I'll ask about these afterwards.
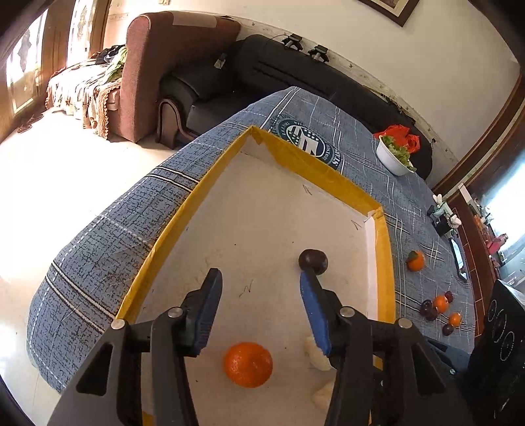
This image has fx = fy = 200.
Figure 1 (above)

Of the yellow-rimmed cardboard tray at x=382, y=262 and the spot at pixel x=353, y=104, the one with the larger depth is the spot at pixel x=353, y=104.
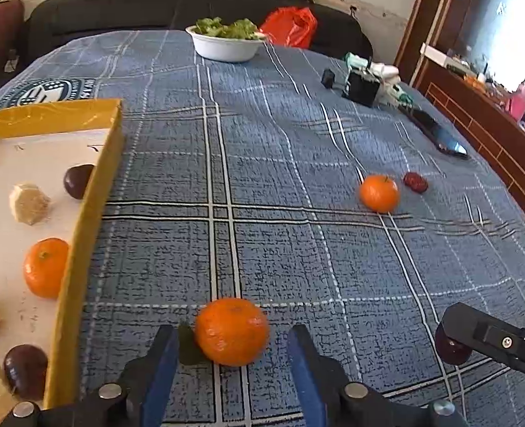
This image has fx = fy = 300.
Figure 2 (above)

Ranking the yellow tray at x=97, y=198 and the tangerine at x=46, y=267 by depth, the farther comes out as the yellow tray.
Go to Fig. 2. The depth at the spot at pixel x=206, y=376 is 0.138 m.
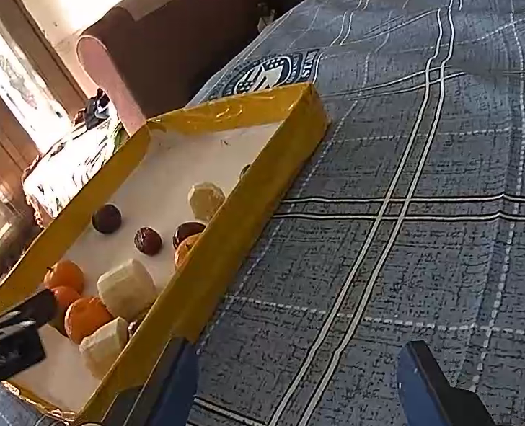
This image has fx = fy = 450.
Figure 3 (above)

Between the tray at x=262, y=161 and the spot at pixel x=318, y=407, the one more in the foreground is the spot at pixel x=318, y=407.
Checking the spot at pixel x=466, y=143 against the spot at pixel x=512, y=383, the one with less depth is the spot at pixel x=512, y=383.
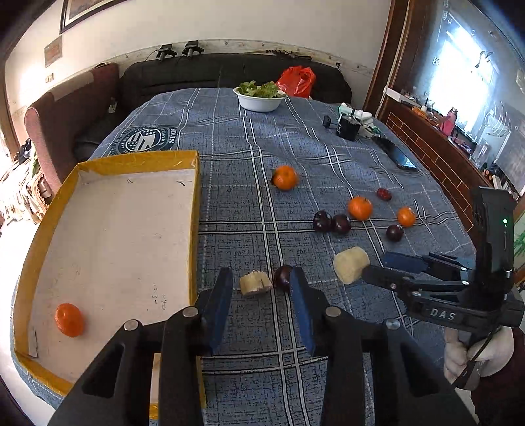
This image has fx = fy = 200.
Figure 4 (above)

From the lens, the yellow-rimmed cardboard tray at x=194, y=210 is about 0.207 m away.
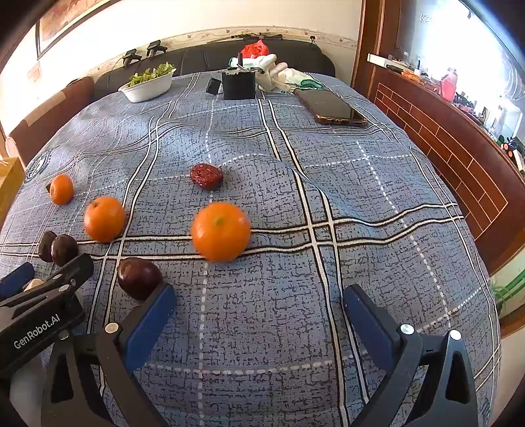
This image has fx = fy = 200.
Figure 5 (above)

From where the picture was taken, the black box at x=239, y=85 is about 0.271 m away.
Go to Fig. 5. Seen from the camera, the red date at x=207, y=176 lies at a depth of 0.152 m.
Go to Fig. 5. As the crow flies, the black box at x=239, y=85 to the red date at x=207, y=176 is 0.225 m.
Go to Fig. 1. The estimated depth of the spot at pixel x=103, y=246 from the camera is 0.128 m.
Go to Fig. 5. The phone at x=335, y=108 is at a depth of 0.247 m.
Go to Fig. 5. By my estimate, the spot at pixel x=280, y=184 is 0.146 m from the camera.
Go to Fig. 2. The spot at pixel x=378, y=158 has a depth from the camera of 0.349 m.
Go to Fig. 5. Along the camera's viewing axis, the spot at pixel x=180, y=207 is 0.150 m out.
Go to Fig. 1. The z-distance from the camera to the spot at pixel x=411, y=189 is 0.511 m.
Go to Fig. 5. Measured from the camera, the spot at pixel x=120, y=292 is 0.107 m away.
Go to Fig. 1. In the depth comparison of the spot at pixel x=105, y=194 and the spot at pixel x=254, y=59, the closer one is the spot at pixel x=105, y=194.
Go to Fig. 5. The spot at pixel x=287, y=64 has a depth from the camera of 1.024 m.
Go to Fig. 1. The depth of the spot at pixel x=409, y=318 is 0.226 m.
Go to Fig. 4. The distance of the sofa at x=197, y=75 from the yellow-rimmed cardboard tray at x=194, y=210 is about 1.439 m.
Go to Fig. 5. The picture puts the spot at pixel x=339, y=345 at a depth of 0.085 m.
